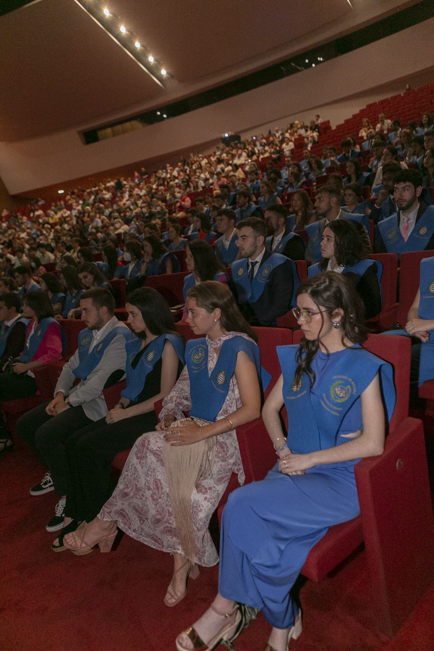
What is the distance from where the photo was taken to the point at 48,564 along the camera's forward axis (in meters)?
2.01

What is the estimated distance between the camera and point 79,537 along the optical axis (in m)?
1.94

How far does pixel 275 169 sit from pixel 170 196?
3978 mm

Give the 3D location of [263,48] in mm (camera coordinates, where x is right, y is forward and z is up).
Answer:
(1502, 14109, 8933)

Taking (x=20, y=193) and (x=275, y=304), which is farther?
(x=20, y=193)

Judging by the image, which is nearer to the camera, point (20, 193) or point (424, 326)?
point (424, 326)

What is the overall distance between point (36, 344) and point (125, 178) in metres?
17.7

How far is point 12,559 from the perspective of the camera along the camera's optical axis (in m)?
2.08

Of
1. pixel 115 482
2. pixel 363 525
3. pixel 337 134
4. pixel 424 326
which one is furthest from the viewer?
pixel 337 134

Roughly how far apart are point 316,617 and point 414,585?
0.33 meters

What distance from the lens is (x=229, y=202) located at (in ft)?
24.7

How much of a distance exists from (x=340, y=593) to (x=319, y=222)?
2960mm

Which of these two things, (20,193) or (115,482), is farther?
(20,193)

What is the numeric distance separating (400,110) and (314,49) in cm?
602

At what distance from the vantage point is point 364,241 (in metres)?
2.81

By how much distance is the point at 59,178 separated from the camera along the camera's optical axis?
19.1 metres

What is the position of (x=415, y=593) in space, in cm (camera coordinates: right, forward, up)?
(62, 136, -83)

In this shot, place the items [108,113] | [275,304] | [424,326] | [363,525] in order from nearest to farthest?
[363,525], [424,326], [275,304], [108,113]

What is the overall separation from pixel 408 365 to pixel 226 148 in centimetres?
1360

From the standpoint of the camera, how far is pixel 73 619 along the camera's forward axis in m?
1.65

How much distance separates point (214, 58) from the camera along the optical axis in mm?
14477

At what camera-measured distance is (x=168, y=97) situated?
16453 millimetres

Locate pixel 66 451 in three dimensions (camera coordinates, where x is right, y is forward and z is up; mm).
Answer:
(-749, 2186, -630)
